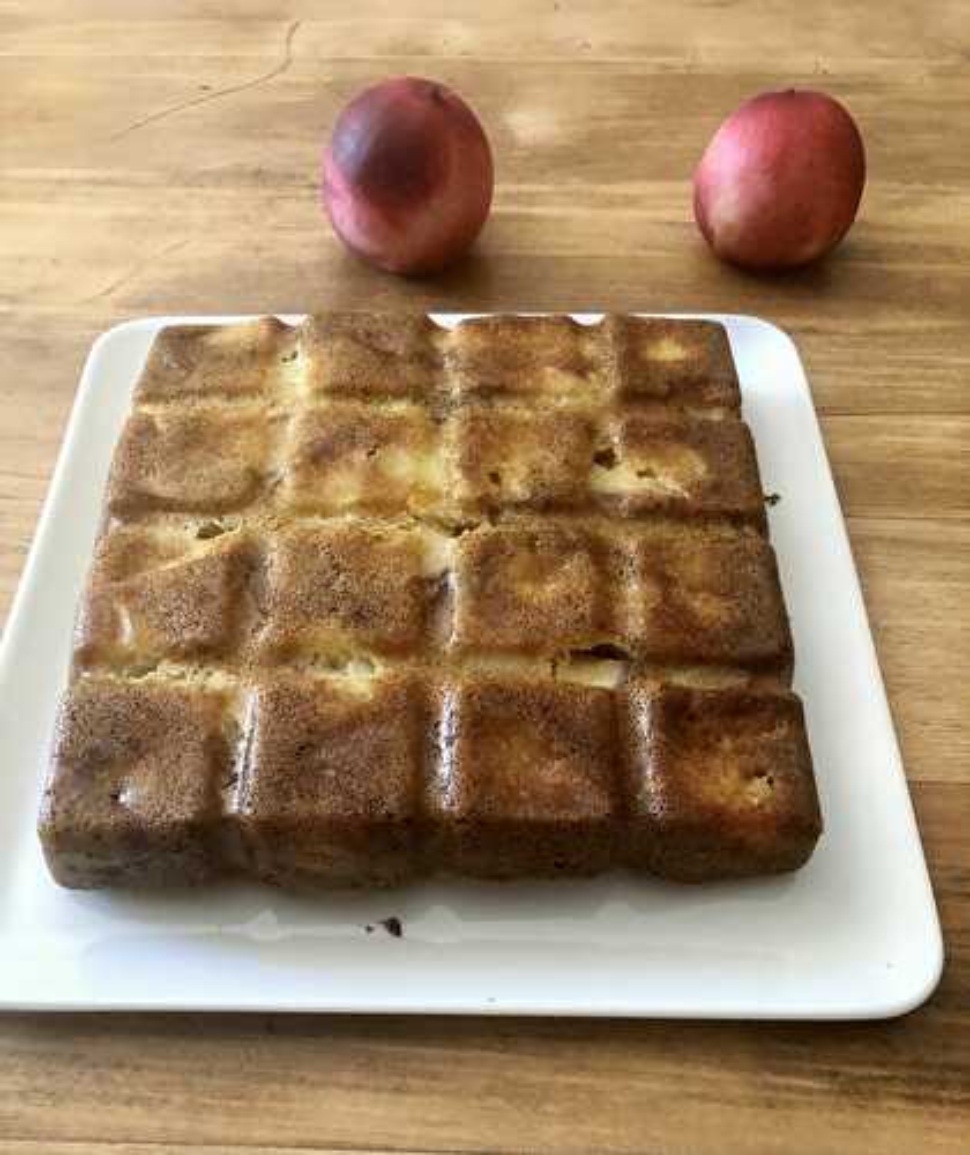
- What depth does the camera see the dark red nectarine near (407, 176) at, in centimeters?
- I'd estimate 70.0 cm.
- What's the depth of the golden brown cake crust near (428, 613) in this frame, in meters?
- Its depth is about 0.558 m.
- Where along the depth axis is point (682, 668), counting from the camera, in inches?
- Roughly 21.7 in from the viewpoint.
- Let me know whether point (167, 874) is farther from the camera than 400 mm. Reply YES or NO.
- YES
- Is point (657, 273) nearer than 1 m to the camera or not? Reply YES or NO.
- YES
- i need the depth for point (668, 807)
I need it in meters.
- I'd estimate 0.519 m.
